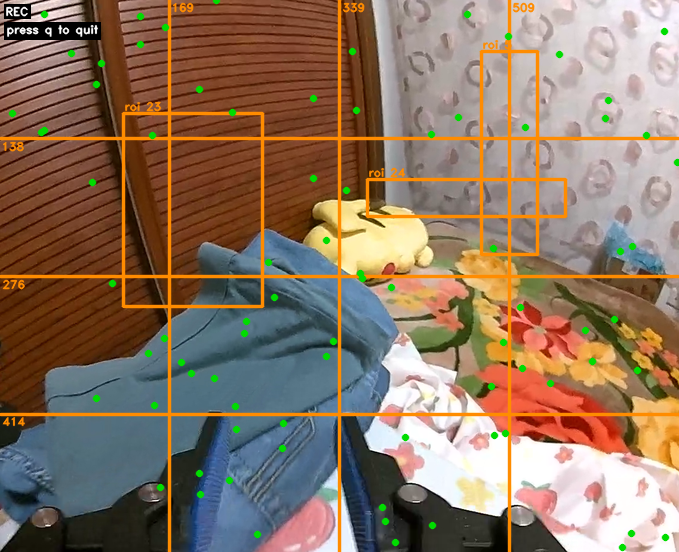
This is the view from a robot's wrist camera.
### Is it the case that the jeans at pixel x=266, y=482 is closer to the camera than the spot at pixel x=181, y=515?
No.

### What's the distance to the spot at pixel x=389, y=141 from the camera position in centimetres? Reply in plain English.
From the lens, the spot at pixel x=389, y=141 is about 194.7 cm away.

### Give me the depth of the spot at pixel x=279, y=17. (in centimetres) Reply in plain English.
The spot at pixel x=279, y=17 has a depth from the camera of 71.8 cm.

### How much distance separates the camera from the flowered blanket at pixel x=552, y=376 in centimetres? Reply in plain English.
Along the camera's viewing axis, the flowered blanket at pixel x=552, y=376 is 68.8 cm out.

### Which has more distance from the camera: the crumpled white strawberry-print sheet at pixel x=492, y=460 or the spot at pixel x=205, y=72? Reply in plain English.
Of the spot at pixel x=205, y=72 and the crumpled white strawberry-print sheet at pixel x=492, y=460, the camera is farther from the spot at pixel x=205, y=72.

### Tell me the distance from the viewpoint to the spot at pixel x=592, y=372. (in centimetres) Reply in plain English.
Seen from the camera, the spot at pixel x=592, y=372 lies at a depth of 68.8 cm.

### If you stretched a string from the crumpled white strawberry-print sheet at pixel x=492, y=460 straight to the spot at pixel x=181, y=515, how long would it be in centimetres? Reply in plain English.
distance from the crumpled white strawberry-print sheet at pixel x=492, y=460 to the spot at pixel x=181, y=515 is roughly 51.8 cm

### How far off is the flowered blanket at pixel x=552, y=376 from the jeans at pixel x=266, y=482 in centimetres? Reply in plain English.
Taking depth into account, the jeans at pixel x=266, y=482 and the flowered blanket at pixel x=552, y=376 are 72.3 cm apart.

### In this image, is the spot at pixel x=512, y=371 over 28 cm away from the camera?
Yes.

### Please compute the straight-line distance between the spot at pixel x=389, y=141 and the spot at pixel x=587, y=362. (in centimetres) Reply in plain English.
Measured in 3D, the distance from the spot at pixel x=389, y=141 to the spot at pixel x=587, y=362 is 155.5 cm.

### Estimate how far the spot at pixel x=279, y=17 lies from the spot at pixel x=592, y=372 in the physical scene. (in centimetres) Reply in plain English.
The estimated distance from the spot at pixel x=279, y=17 to the spot at pixel x=592, y=372 is 106.1 cm.

